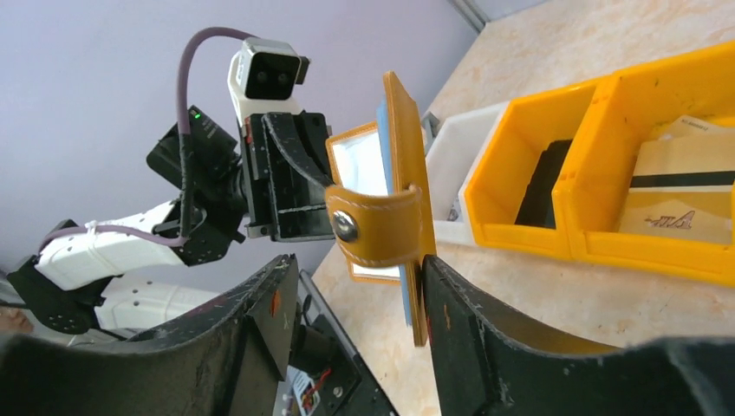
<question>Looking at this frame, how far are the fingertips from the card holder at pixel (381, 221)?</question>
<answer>about 4 centimetres</answer>
